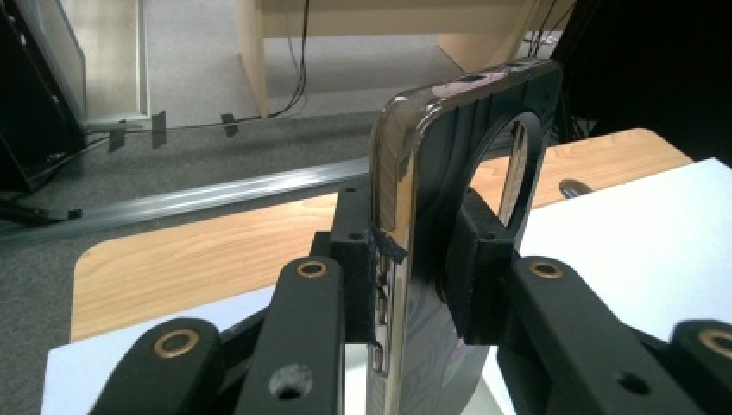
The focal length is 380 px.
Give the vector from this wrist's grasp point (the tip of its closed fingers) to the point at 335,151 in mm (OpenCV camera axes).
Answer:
(-121, -222, 1349)

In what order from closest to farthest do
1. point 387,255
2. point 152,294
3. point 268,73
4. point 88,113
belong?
point 387,255 < point 152,294 < point 88,113 < point 268,73

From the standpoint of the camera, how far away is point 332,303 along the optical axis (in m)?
0.064

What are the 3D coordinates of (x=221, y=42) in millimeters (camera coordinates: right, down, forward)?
(-739, -852, 1930)

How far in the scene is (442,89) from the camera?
0.079 meters

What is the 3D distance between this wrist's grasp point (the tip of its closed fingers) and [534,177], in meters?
0.049

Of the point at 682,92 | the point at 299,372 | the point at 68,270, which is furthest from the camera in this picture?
the point at 682,92

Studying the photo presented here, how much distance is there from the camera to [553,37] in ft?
6.727

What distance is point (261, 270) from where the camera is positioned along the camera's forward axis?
33.9cm

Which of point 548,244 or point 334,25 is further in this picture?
point 334,25

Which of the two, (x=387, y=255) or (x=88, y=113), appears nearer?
(x=387, y=255)

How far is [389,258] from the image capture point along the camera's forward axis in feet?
0.273

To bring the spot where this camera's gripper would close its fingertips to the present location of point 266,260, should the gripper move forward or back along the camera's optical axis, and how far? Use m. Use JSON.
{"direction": "forward", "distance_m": 0.235}

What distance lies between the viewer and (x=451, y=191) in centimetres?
8.5

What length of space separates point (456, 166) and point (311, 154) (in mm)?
1383

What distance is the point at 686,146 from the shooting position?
1.121m

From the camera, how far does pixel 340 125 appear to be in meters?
1.579

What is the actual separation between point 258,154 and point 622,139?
1.149m

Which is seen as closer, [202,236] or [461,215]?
[461,215]

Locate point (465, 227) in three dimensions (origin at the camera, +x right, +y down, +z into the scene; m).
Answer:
(0.023, 0.005, 0.084)

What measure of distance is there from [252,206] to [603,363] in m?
1.215

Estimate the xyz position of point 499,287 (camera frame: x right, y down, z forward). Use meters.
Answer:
(0.029, 0.017, 0.078)

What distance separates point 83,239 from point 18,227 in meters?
0.191

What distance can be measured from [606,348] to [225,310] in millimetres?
291

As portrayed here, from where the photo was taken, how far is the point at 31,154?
3.862 feet

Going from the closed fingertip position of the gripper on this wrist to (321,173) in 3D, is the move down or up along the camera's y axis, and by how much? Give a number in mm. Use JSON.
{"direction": "up", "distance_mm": 123}

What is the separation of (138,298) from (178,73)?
167.7 cm
